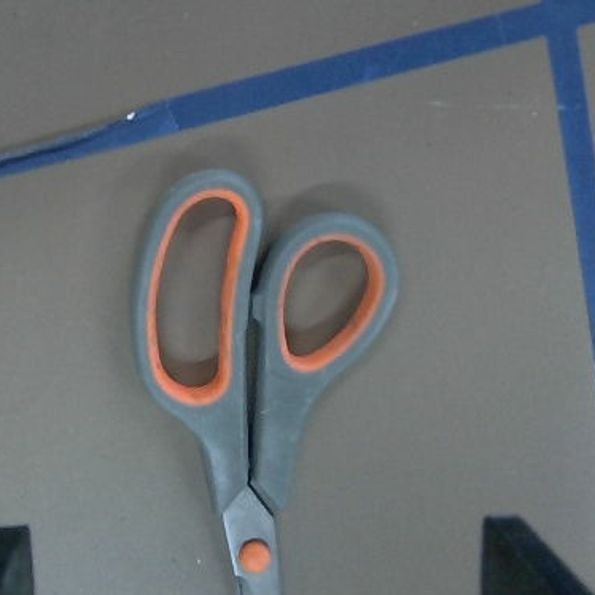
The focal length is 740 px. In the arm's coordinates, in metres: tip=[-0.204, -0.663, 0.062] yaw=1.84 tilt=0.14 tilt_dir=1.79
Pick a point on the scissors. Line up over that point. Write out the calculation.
Scissors: at (248, 435)
Going straight down, the gripper lands at: (211, 443)
Error right in the picture ~ 0.013 m
Error up in the picture ~ 0.001 m
Picture right, in the arm's axes = (cos(yaw), sin(yaw)) = (cos(1.84), sin(1.84)) = (-0.266, 0.964)
Picture up, in the arm's axes = (-sin(yaw), cos(yaw)) = (-0.964, -0.266)
Move = error right * picture right + error up * picture up = 0.013 * (-0.266, 0.964) + 0.001 * (-0.964, -0.266) = (-0.004, 0.012) m
Target = tip + move = (-0.204, -0.663) + (-0.004, 0.012) = (-0.208, -0.651) m
Distance to move = sqrt((-0.004)**2 + 0.012**2) = 0.013 m
Lined up to begin with (within 0.02 m)? 0.013 < 0.02, so yes
